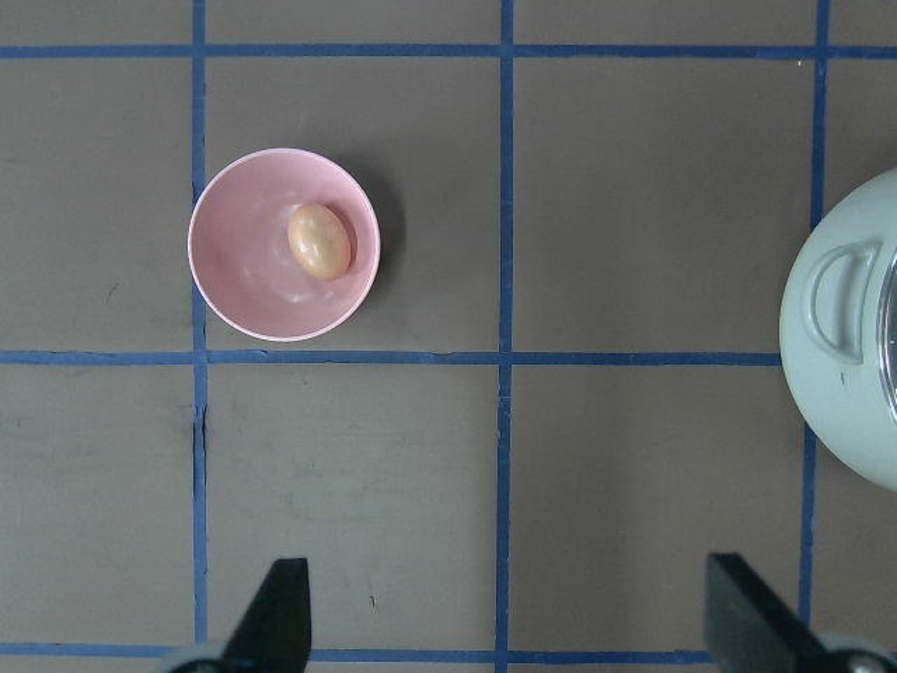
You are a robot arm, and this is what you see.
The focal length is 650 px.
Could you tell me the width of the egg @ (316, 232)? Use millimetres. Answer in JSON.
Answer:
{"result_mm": 43}
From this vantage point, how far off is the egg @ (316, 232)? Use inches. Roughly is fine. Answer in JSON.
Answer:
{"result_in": 18}
